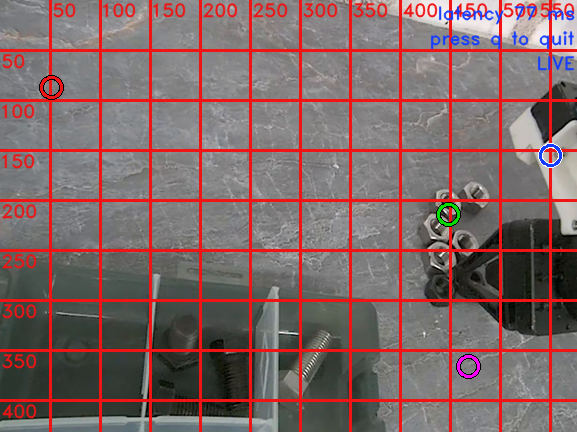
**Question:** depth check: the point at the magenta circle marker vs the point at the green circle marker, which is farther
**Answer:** The point at the green circle marker.

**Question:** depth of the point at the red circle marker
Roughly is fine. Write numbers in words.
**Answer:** Forty centimetres.

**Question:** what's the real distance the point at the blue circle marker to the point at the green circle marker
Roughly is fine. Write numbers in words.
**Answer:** Eleven centimetres.

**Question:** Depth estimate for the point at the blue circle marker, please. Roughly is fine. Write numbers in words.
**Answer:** Thirty-two centimetres.

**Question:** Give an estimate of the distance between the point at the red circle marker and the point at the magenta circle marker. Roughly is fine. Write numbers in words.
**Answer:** Thirty-six centimetres.

